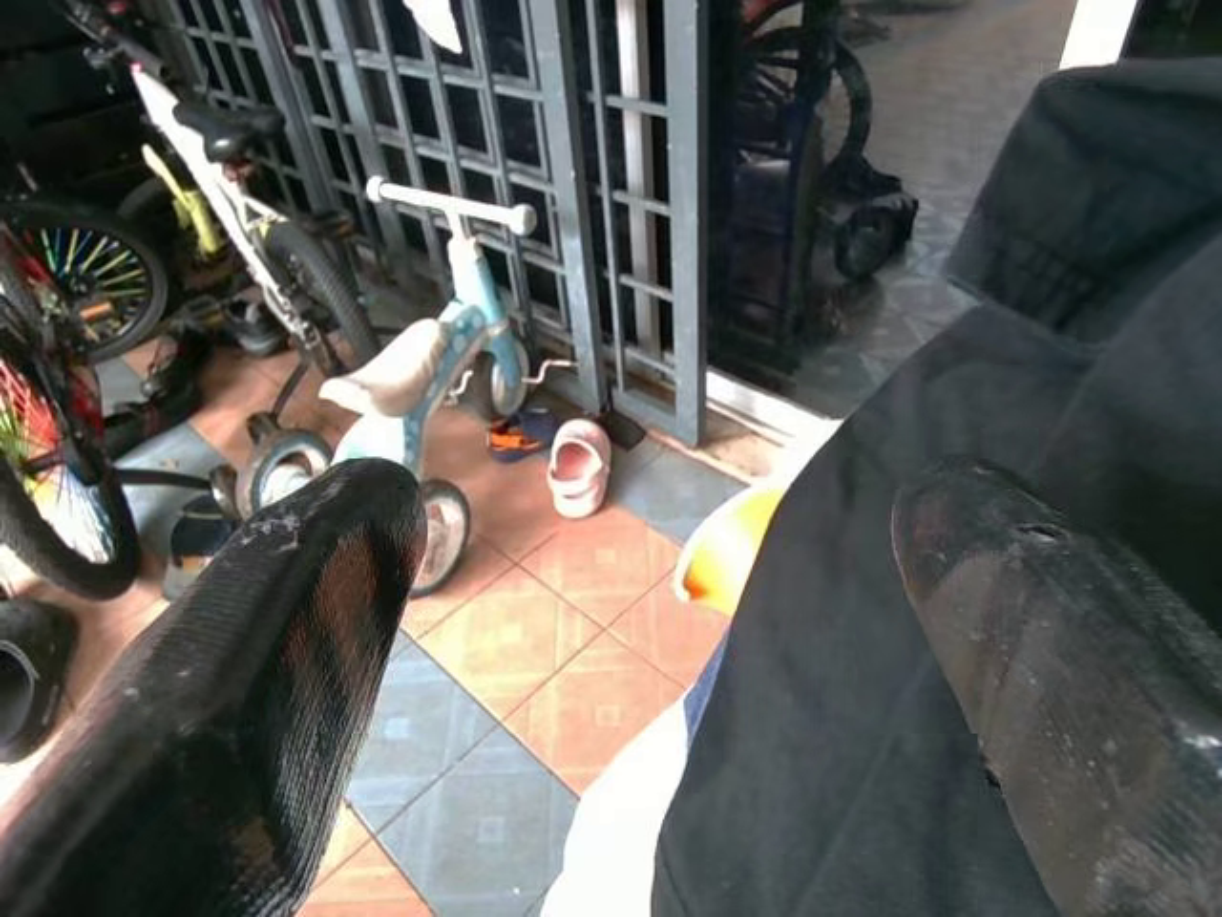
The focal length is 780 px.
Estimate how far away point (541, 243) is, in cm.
123.5
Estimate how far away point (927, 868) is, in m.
0.122
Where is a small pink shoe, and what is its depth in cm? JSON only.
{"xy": [579, 469], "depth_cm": 119.8}
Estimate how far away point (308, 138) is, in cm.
148.0
